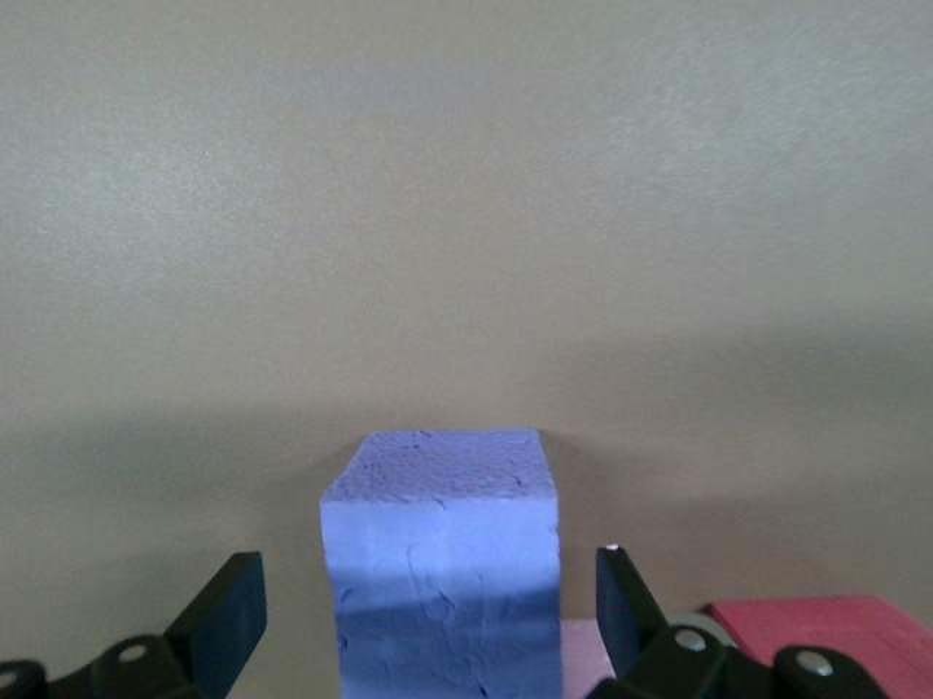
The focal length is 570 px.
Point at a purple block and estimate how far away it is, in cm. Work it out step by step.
Position in the image: (439, 520)
Edges: (328, 567), (558, 563)
Apparent size = sqrt((558 - 328)**2 + (567 - 563)**2) = 230 px
Real size ~ 5.8 cm
Distance from the camera = focal length * real size / apparent size = 570 * 5.8 / 230 = 14.4 cm
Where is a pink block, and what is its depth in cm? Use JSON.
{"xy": [863, 626], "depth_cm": 18.1}
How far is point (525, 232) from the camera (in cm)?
19.0
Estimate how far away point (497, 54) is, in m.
0.183
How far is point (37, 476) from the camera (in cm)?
20.6
